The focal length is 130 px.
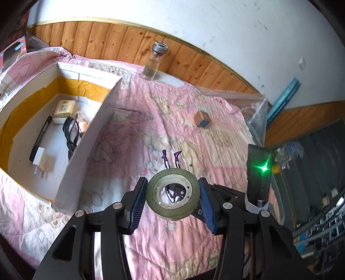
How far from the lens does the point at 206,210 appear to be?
85mm

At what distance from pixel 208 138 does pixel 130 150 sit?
299mm

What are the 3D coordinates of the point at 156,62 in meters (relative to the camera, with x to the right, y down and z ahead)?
(-0.069, -0.365, 0.492)

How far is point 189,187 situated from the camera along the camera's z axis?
111mm

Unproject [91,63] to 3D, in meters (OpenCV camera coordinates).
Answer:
(-0.383, -0.392, 0.451)

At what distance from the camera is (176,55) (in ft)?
1.806

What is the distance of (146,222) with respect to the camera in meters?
0.236

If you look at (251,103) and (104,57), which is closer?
(104,57)

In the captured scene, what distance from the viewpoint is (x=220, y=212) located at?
2.92 inches

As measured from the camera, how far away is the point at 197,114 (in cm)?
51.3

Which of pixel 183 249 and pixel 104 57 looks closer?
pixel 183 249

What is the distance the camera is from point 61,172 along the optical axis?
0.671ft

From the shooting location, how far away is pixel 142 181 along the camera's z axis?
0.111 metres

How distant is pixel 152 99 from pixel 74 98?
278 millimetres

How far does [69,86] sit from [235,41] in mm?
760

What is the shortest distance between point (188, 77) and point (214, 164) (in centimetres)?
50.3

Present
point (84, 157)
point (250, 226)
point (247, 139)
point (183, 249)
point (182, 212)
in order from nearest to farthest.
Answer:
1. point (250, 226)
2. point (182, 212)
3. point (84, 157)
4. point (183, 249)
5. point (247, 139)
